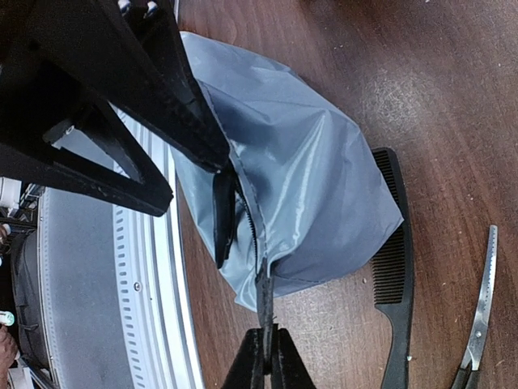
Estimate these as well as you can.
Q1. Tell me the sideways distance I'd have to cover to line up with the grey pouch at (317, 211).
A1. 1.8 centimetres right

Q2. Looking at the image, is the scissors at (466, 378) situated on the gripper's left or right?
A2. right

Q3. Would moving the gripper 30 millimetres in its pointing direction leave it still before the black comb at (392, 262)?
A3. yes

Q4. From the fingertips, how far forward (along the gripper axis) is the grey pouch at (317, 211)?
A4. about 2.6 centimetres

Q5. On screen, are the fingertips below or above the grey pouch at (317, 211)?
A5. below

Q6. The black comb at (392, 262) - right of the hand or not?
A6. yes

